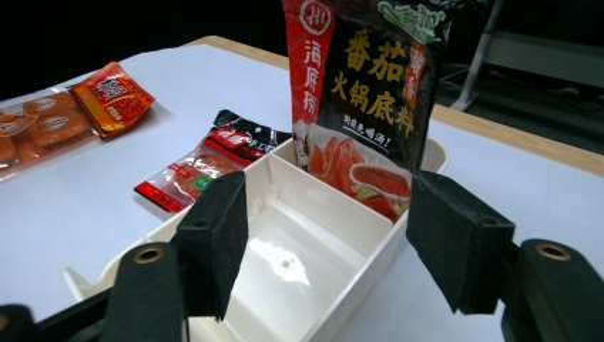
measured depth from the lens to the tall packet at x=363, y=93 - 7.8 inches.
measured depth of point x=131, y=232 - 11.4 inches.
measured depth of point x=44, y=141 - 14.9 inches.
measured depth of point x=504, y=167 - 13.5 inches.
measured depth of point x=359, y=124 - 8.2 inches.
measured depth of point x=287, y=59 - 23.8 inches.
